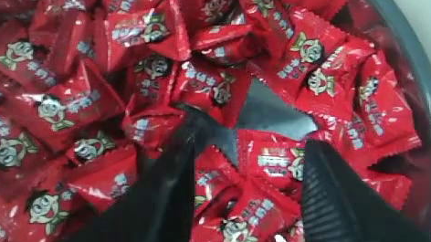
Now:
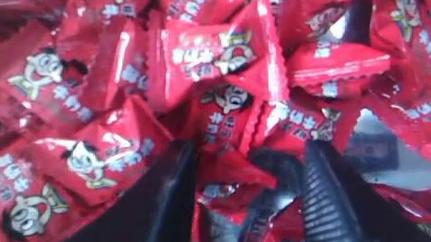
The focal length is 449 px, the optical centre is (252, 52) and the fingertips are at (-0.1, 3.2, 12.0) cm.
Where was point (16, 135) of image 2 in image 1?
out of view
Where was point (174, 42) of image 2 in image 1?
[113, 26]
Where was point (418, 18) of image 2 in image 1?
[272, 5]
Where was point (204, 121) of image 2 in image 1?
[138, 87]
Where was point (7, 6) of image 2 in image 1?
out of view
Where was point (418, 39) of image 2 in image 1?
[273, 17]
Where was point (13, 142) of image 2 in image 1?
out of view
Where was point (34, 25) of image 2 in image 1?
[13, 21]
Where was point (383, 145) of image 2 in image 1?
[268, 103]
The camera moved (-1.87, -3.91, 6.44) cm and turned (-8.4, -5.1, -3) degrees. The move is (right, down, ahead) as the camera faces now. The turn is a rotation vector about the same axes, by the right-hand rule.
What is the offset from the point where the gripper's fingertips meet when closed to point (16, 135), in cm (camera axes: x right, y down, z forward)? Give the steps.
In image 1: out of view, so can't triangulate
Estimated depth ~ 14.0 cm
Right of the camera = (x - centre x) * depth / focal length = (16 - 252) * 14.0 / 449 = -7.4 cm
Down from the camera = (y - centre y) * depth / focal length = (135 - 52) * 14.0 / 449 = 2.6 cm
From the fingertips = (right, down, depth) - fingertips = (-7.4, 2.6, 14.0) - (-0.1, 3.2, 12.0) = (-7.3, -0.6, 2.0) cm
Would the fingertips close on that exact spot? no
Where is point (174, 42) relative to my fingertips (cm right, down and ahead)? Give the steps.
In image 1: (113, 26)
Lens distortion: small
Without the rotation = (113, 26) rotated by (8.4, 5.1, 3) degrees = (157, -46)
Shift in y = -46 - 42 = -88 px
Pixels from centre = -46 - 52 = -98 px
Depth = (focal length * move down - pixels from centre * move ahead) / shift = (449 * (-3.91) - (-98) * 6.44) / (-88) = (-1755.59 - (-631.12)) / (-88) = -1124.47 / (-88) = 12.8 cm
Right of the camera = (x - centre x) * depth / focal length = (174 - 252) * 12.8 / 449 = -2.2 cm
Down from the camera = (y - centre y) * depth / focal length = (42 - 52) * 12.8 / 449 = -0.3 cm
From the fingertips = (right, down, depth) - fingertips = (-2.2, -0.3, 12.8) - (-0.1, 3.2, 12.0) = (-2.1, -3.5, 0.8) cm
Would the fingertips close on that exact spot? no
